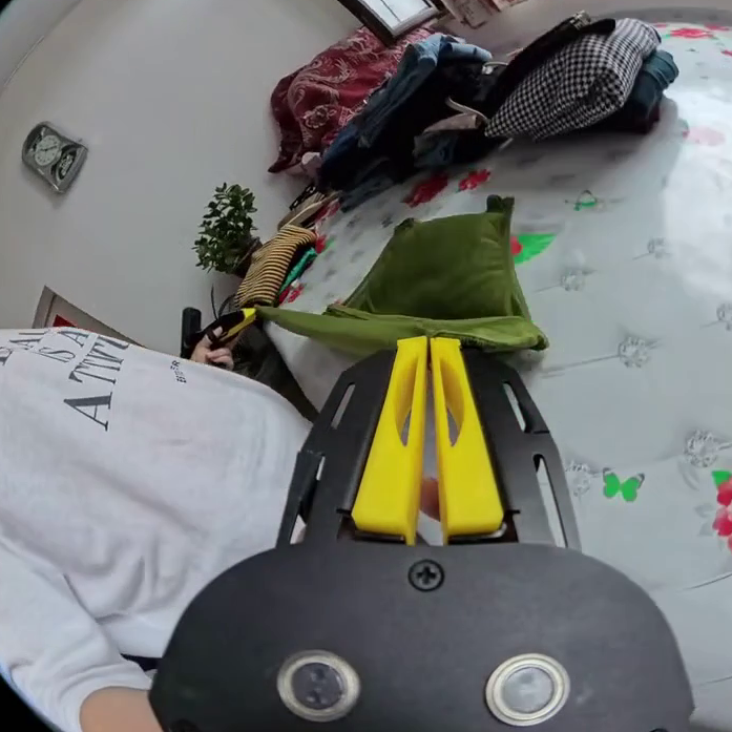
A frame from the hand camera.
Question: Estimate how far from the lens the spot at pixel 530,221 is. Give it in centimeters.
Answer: 37.3 cm

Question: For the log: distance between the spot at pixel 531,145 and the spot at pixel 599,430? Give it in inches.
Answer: 23.5 in

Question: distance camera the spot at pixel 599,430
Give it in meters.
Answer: 0.209 m

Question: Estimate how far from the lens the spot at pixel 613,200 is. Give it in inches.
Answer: 10.7 in

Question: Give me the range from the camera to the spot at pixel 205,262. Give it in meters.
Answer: 1.204 m

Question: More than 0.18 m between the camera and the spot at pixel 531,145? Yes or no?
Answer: yes

